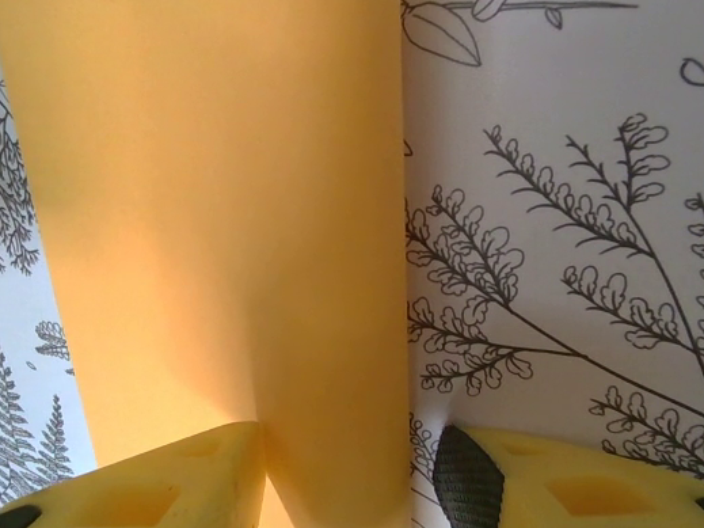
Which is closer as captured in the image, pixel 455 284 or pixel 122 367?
pixel 455 284

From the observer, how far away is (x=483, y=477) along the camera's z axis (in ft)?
0.260

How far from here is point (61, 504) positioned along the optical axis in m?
0.065

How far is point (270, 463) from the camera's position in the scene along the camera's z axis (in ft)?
0.330

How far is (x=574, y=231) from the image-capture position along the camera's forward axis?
0.071 meters

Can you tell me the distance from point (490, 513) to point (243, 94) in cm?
7.1

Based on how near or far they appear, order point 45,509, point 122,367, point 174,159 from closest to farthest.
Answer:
point 45,509 → point 174,159 → point 122,367

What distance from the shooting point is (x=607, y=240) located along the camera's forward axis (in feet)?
0.229

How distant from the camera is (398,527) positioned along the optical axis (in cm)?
10.1

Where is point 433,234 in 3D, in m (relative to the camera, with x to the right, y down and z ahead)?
(0.012, -0.005, 0.079)

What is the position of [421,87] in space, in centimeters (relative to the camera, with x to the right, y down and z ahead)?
(1.0, -2.5, 7.3)

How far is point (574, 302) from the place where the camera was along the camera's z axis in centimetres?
7.4

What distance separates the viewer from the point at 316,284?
82 mm

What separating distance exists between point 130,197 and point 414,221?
5.3 cm

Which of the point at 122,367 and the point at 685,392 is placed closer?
the point at 685,392

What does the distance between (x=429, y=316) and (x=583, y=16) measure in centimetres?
4.7

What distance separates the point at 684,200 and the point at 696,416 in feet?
0.101

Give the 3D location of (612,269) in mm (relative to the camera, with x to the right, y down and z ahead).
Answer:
(35, 1, 71)

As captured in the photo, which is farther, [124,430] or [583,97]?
[124,430]

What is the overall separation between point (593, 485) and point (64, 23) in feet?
0.368

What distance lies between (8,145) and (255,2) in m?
0.073

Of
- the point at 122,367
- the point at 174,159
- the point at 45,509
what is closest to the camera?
the point at 45,509

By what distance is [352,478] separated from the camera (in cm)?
9.4
